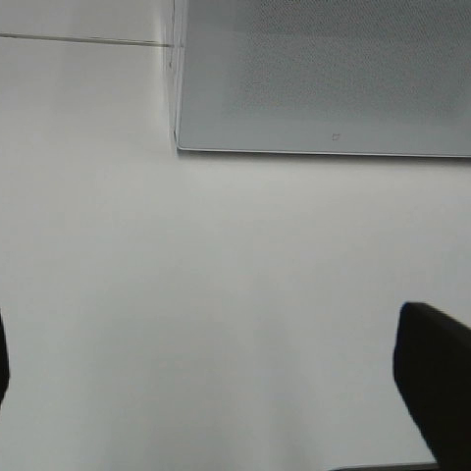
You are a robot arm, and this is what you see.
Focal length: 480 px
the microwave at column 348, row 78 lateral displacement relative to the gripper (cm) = right: 14.3
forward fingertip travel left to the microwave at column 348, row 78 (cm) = 37.5
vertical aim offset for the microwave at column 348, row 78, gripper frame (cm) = up: 2.9
